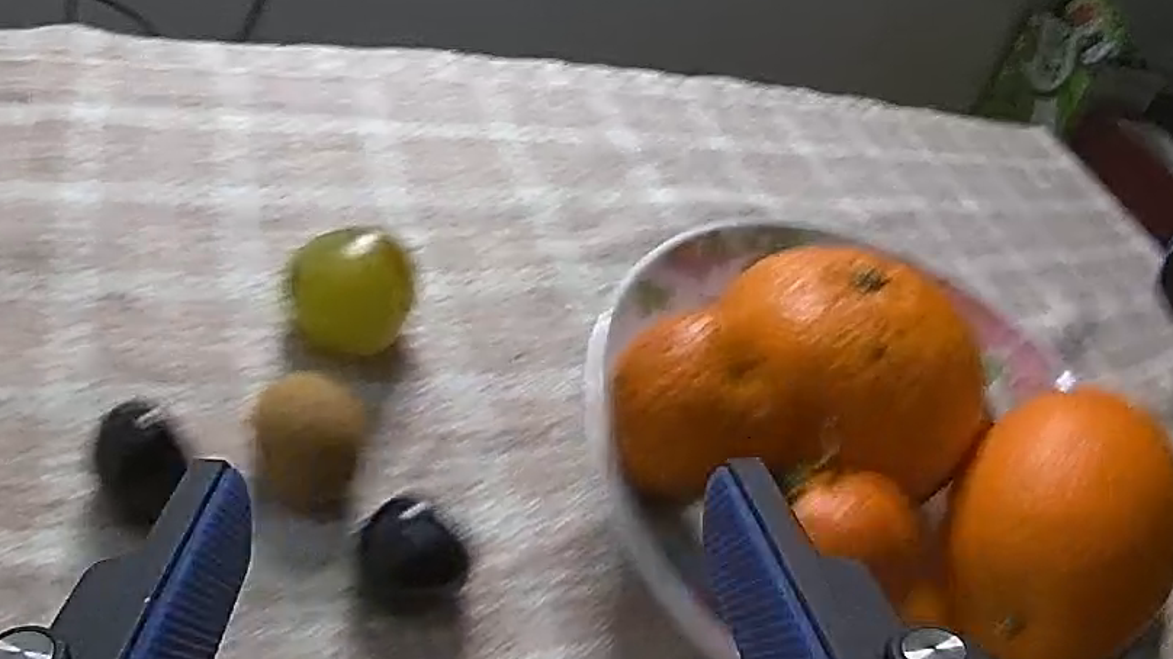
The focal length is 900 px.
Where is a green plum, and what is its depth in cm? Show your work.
Location: (346, 283)
Edges: (350, 228), (350, 356)
Size in pixels = 356 - 228 = 128 px
True size: about 3.1 cm
Distance from the camera = focal length * true size / size in pixels = 900 * 3.1 / 128 = 21.8 cm
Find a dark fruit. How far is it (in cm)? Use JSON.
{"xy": [135, 455], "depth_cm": 16.7}
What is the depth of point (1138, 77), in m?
0.830
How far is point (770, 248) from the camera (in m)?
0.260
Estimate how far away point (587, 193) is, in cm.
31.0
